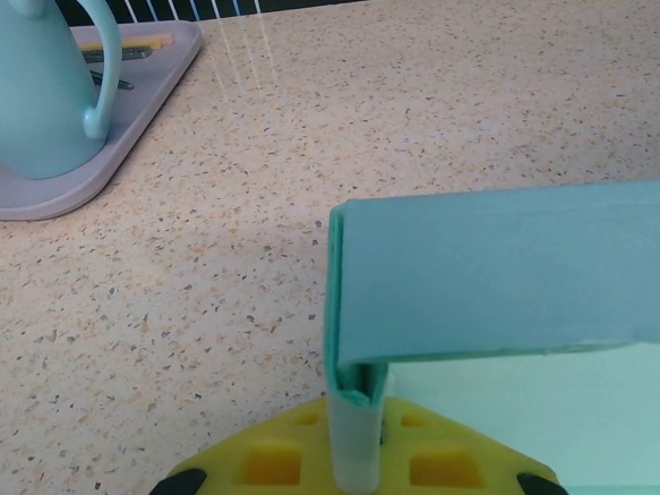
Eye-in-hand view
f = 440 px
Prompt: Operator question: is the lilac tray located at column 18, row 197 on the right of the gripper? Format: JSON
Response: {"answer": false}

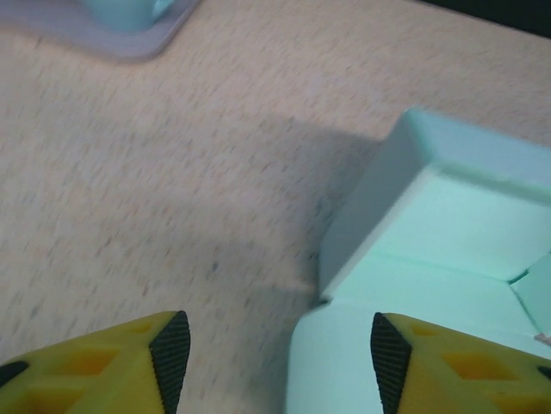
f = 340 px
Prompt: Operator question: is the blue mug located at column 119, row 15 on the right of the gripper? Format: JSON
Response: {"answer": false}

